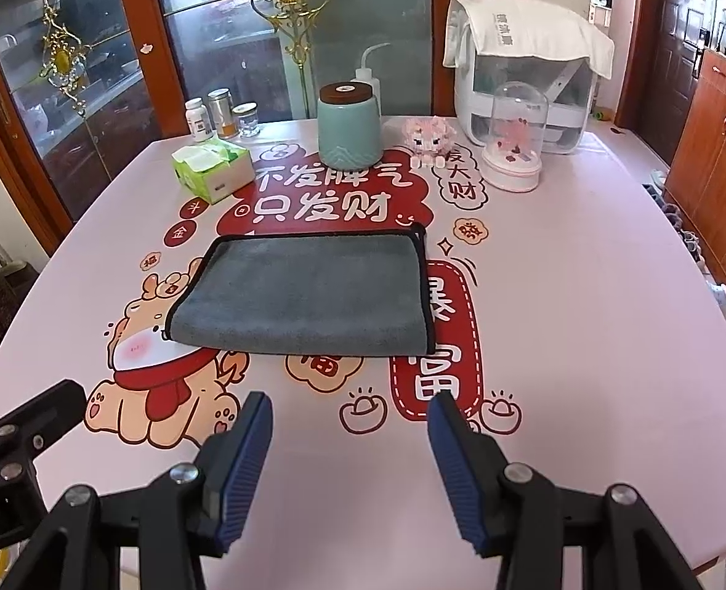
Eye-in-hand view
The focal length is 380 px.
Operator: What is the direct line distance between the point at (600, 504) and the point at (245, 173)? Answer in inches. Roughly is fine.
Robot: 26in.
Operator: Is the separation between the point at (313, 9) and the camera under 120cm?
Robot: Yes.
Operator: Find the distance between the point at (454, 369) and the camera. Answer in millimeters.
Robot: 370mm.
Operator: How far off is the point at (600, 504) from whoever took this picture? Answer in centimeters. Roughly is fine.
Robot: 7cm.
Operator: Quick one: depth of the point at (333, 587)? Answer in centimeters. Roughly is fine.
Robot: 24cm.
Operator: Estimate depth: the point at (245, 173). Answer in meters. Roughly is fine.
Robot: 0.61m.
